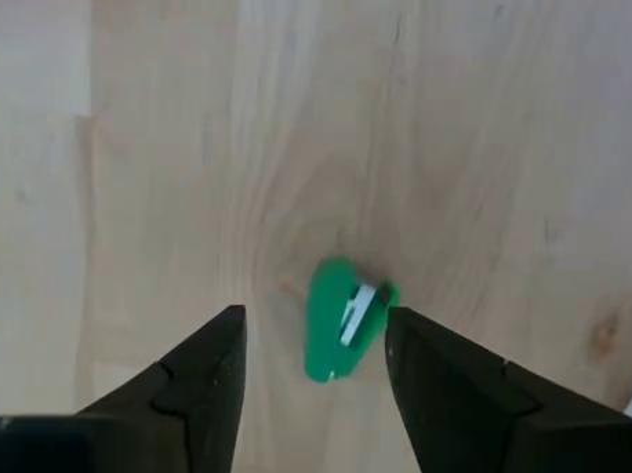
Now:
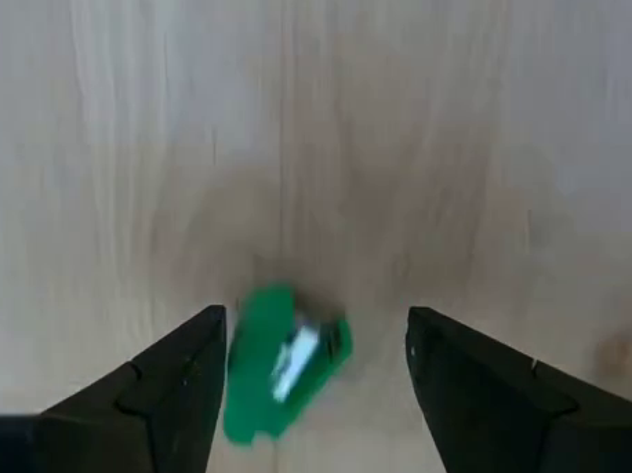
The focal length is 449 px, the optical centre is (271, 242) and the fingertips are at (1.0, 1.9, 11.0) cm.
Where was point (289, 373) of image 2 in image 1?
[352, 324]
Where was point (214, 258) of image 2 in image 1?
[308, 231]
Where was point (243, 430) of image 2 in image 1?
[320, 372]
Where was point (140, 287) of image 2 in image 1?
[247, 250]
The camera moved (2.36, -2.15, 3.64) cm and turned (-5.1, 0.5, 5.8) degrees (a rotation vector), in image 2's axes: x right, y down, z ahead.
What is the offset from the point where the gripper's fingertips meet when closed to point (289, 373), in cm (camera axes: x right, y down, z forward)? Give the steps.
Same point in image 1: (352, 324)
Lens distortion: small
Corrected for the turn = (352, 324) rotated by (5.1, -0.5, -5.8) degrees = (353, 275)
Disparity in y = 275 − 373 = -98 px
Pixels from centre = 275 − 242 = 33 px
Depth = (focal length × move down − pixels from centre × move ahead) / disparity = (449 × (-2.15) − 33 × 3.64) / (-98) = (-965.35 − 120.12) / (-98) = -1085.47 / (-98) = 11.1 cm
Right of the camera = (x − centre x) × depth / focal length = (289 − 271) × 11.1 / 449 = 0.4 cm
Down from the camera = (y − centre y) × depth / focal length = (373 − 242) × 11.1 / 449 = 3.2 cm
From the fingertips = (right, down, depth) − fingertips = (0.4, 3.2, 11.1) − (1.0, 1.9, 11.0) = (-0.6, 1.3, 0.1) cm
Would closing now pinch that exact spot? maybe
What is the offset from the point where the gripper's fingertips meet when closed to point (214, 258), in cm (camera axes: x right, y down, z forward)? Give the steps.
Same point in image 1: (308, 231)
Lens distortion: small
Corrected for the turn = (308, 231) rotated by (5.1, -0.5, -5.8) degrees = (301, 187)
Disparity in x = 301 − 214 = 87 px
Pixels from centre = 301 − 271 = 30 px
Depth = (focal length × move right − pixels from centre × move ahead) / disparity = (449 × 2.36 − 30 × 3.64) / 87 = (1059.64 − 109.2) / 87 = 950.44 / 87 = 10.9 cm
Right of the camera = (x − centre x) × depth / focal length = (214 − 271) × 10.9 / 449 = -1.4 cm
Down from the camera = (y − centre y) × depth / focal length = (258 − 242) × 10.9 / 449 = 0.4 cm
From the fingertips = (right, down, depth) − fingertips = (-1.4, 0.4, 10.9) − (1.0, 1.9, 11.0) = (-2.4, -1.5, -0.1) cm
Would closing now pinch that exact spot? maybe
